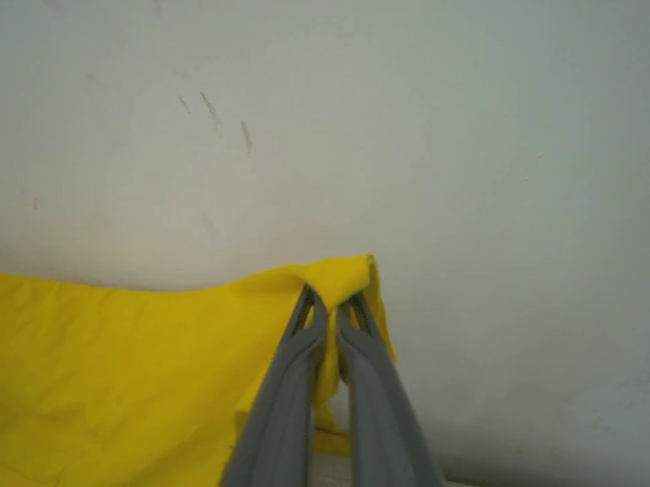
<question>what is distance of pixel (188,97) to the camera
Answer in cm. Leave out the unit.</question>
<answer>15.8</answer>
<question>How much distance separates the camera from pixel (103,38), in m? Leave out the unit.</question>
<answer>0.148</answer>
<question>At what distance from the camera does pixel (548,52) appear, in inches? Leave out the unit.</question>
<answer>4.6</answer>
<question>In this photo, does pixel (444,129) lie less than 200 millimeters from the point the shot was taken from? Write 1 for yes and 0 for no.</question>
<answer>1</answer>
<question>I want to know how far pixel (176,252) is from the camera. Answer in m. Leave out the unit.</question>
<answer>0.230</answer>
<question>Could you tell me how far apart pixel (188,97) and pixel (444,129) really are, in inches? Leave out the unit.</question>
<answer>4.7</answer>
